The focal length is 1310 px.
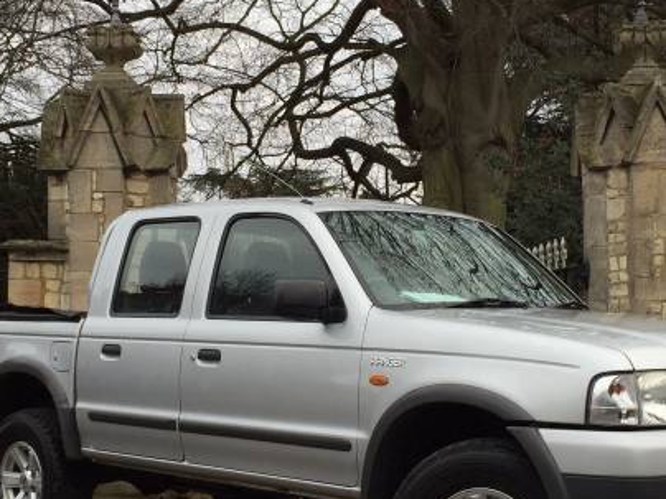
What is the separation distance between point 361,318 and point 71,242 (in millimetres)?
6313

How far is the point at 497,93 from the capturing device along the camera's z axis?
17130 mm

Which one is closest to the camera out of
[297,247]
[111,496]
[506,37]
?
[297,247]

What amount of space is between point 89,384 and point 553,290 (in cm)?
256

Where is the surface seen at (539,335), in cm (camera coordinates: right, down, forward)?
(83, 34, 524)

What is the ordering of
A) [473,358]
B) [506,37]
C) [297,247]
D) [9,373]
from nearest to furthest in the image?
1. [473,358]
2. [297,247]
3. [9,373]
4. [506,37]

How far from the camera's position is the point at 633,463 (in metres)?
4.86

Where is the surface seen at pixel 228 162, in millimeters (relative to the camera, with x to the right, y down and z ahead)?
(-1481, -1236, 18627)

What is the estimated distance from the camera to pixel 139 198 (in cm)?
1166

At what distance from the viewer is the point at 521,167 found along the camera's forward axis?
66.2 ft

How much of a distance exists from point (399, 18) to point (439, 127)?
59.1 inches

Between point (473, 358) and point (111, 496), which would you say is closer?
point (473, 358)

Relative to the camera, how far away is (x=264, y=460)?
6113 millimetres

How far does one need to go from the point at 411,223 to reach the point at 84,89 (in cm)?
598

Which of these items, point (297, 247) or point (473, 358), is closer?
point (473, 358)

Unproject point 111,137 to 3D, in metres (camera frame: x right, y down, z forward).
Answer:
(-1.95, -0.99, 11.60)

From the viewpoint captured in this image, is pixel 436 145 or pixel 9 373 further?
pixel 436 145

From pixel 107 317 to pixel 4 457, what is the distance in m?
1.22

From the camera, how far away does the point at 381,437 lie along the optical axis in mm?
5530

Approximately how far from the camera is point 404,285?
6.05m

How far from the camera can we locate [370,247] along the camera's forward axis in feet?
20.5

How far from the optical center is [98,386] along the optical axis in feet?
23.3

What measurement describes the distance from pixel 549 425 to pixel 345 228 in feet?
5.48
